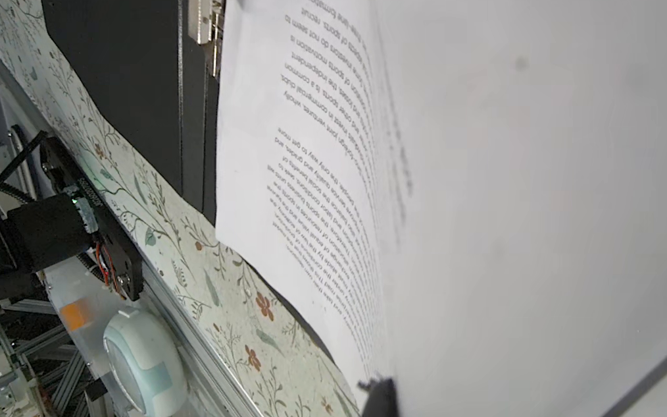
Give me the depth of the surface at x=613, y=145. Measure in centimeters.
Approximately 10.6 cm.
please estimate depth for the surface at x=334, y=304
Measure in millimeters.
Approximately 238 mm.
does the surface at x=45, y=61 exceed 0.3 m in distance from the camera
Yes.
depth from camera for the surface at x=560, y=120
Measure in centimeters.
Approximately 11.3 cm.
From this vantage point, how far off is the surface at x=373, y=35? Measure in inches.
Approximately 5.9 in.
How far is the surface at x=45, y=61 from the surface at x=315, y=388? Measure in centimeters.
Approximately 39.7 cm.
